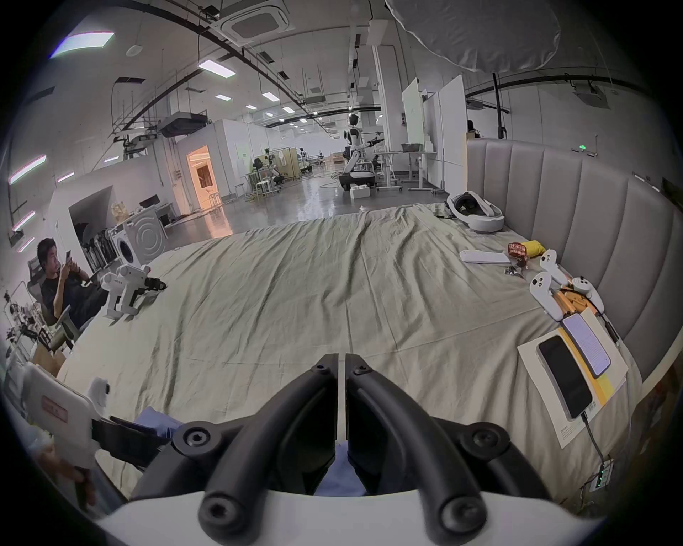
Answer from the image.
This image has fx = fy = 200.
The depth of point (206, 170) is 5.49 metres.
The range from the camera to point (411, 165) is 3.96 metres.
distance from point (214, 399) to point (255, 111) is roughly 8.17 metres
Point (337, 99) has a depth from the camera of 5.12 metres.
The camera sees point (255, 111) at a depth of 5.18 metres.
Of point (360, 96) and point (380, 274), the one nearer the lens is point (380, 274).
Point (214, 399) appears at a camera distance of 0.25 metres.
